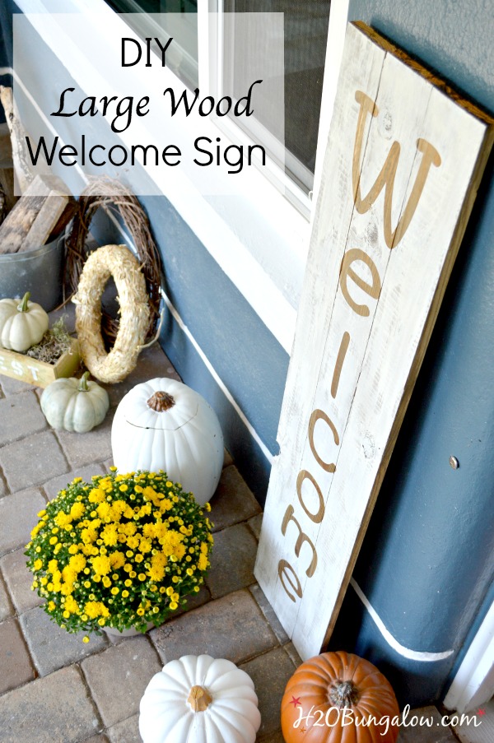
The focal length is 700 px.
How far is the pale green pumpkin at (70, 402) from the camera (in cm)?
285.7
